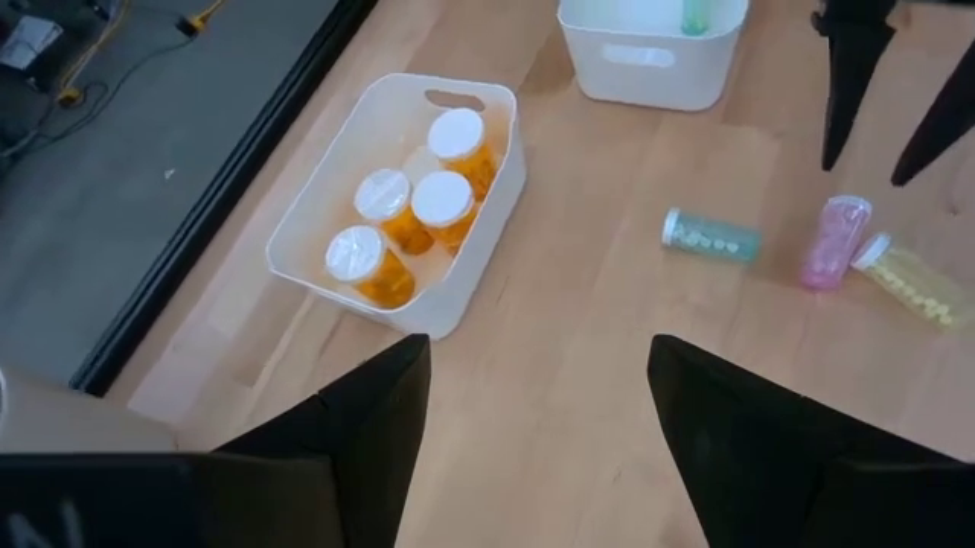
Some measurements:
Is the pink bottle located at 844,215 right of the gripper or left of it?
right
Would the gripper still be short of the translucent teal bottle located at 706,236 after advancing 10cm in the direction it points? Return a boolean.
true
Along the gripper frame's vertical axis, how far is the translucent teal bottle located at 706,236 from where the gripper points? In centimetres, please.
down by 3.8cm
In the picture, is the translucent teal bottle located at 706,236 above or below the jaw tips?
above
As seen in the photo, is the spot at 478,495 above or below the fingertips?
below
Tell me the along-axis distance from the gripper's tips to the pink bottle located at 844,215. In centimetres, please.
~22.8cm
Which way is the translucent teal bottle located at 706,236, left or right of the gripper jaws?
right
